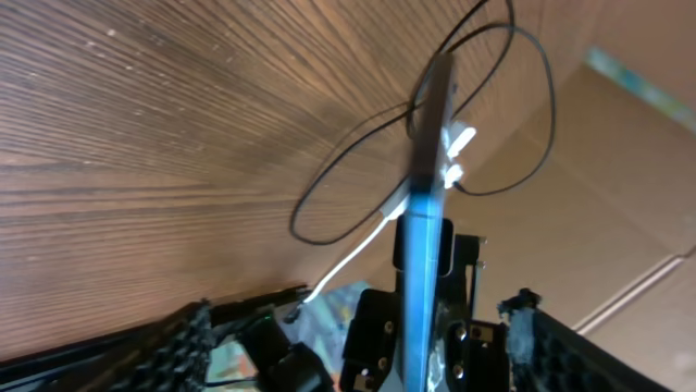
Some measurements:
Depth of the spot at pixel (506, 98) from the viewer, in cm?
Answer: Roughly 65.0 cm.
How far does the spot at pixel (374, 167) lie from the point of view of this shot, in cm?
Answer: Estimated at 48.6 cm.
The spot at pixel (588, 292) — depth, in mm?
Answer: Around 805 mm.
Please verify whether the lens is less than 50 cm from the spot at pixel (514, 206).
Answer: No.
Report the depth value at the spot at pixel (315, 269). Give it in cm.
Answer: I'd estimate 64.5 cm.
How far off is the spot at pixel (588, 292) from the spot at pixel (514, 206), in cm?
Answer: My estimate is 25.1 cm.
